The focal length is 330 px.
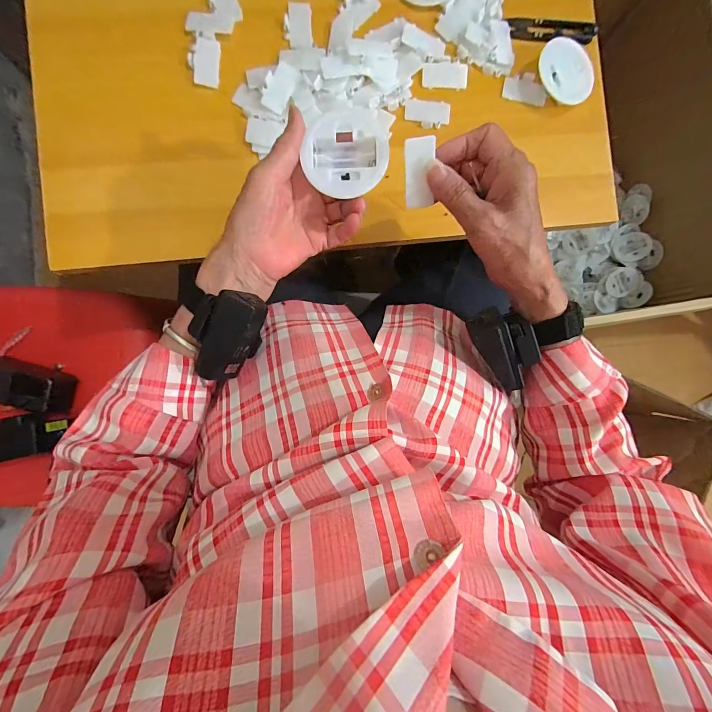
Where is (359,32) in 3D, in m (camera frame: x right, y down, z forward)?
(0.004, -0.337, 0.343)

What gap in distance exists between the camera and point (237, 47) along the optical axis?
336mm

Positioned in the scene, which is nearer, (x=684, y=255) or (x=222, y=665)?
(x=222, y=665)

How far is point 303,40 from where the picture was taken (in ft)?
1.114

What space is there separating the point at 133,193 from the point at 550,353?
16.61 inches

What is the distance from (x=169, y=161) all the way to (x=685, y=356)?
4.064 ft

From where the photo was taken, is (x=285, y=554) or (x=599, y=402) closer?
(x=285, y=554)

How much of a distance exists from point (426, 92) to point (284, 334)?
0.300 meters

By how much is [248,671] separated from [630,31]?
120.5cm

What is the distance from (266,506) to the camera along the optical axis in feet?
0.633

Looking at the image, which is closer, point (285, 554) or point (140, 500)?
point (285, 554)

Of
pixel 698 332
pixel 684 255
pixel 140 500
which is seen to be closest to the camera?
pixel 140 500

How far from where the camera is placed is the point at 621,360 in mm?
944

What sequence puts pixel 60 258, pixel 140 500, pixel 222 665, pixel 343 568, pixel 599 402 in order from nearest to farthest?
pixel 222 665 < pixel 343 568 < pixel 140 500 < pixel 599 402 < pixel 60 258

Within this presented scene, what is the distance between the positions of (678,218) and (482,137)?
0.742m

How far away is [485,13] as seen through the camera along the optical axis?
1.129ft

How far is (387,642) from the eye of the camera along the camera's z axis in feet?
0.389

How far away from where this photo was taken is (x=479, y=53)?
345 millimetres

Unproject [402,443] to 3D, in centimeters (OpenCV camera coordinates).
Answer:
(3.0, 5.7, 21.3)

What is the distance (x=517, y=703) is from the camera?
11.3 cm

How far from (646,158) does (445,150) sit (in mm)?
837

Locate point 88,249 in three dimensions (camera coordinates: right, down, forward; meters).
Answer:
(-0.268, -0.107, 0.329)

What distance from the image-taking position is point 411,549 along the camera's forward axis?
15.2cm
